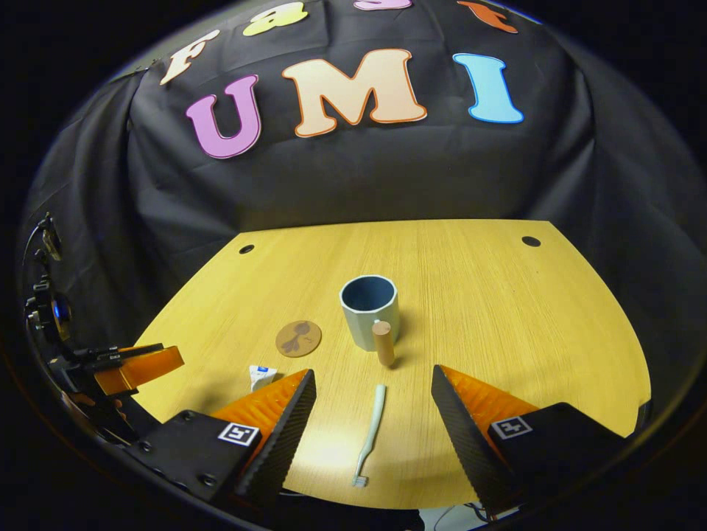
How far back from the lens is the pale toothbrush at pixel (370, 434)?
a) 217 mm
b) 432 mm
a)
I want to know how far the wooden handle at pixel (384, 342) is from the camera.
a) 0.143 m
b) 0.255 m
b)
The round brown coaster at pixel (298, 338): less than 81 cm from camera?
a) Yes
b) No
a)
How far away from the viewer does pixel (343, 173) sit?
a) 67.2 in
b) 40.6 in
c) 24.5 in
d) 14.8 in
c)
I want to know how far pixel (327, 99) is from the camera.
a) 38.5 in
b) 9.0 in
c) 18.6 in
c)
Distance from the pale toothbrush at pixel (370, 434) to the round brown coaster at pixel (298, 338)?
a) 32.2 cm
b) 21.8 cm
b)
